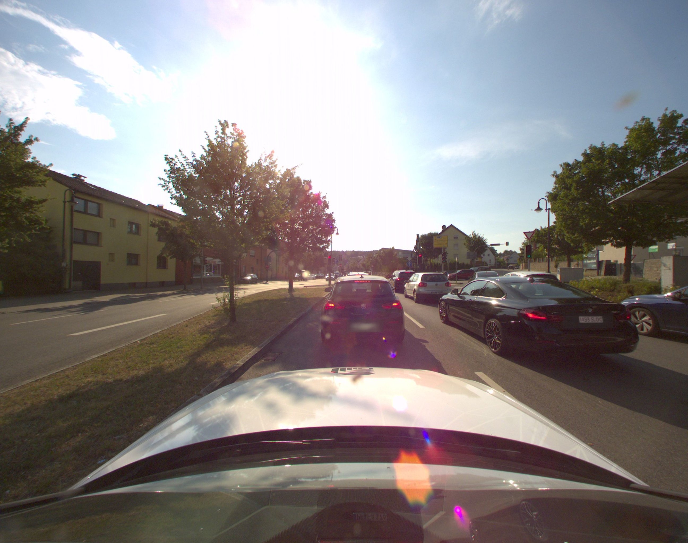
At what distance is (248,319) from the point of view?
25.1ft

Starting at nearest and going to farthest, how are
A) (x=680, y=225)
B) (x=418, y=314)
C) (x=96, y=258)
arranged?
(x=418, y=314), (x=680, y=225), (x=96, y=258)

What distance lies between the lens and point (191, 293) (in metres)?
20.4

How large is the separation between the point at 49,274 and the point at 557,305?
25.3 meters

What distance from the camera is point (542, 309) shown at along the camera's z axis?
397 cm

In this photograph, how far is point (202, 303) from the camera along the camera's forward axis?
13.0 meters

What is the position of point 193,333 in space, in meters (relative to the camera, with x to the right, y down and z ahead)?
(-3.61, 1.45, 5.97)

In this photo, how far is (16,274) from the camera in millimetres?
14977

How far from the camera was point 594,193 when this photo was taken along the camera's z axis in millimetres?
13284

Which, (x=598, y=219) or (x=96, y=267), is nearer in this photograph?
(x=598, y=219)

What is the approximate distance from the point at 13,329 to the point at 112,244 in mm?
16733

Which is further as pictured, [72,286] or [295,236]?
[72,286]

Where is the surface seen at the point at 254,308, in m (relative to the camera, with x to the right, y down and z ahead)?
(-3.71, 1.49, 10.14)

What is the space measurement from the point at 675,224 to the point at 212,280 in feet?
137

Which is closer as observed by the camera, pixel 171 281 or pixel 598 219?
pixel 598 219

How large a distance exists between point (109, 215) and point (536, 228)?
38.9 m

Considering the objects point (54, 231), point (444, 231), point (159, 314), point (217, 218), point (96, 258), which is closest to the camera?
point (217, 218)

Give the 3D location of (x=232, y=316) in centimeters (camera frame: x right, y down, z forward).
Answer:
(-319, 125, 704)

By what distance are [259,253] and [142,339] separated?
49484 mm

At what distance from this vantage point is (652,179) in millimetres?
8858

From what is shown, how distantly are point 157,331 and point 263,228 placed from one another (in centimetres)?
381

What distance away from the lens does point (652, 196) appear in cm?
994

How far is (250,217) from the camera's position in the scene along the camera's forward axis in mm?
7456
